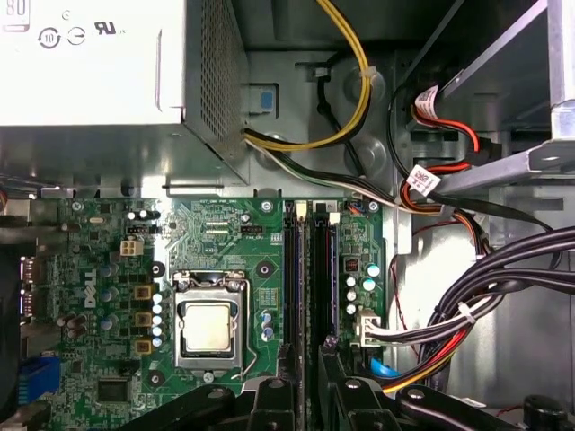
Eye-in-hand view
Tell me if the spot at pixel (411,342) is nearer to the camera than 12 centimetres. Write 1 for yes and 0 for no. 0
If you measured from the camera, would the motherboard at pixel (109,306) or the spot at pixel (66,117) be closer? The spot at pixel (66,117)
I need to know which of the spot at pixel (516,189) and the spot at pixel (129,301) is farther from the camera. The spot at pixel (129,301)
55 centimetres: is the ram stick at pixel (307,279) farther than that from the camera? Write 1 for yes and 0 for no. 0
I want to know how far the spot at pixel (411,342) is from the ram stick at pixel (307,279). 7 centimetres
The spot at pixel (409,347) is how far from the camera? 25 centimetres
